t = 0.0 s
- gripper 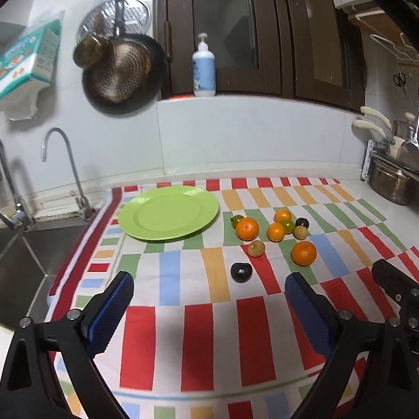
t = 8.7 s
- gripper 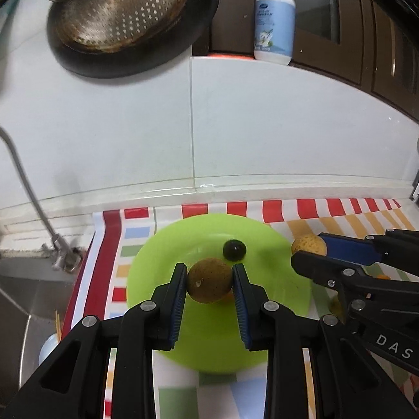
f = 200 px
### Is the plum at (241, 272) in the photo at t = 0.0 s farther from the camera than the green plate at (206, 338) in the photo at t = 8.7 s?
Yes

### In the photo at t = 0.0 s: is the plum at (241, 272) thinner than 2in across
Yes

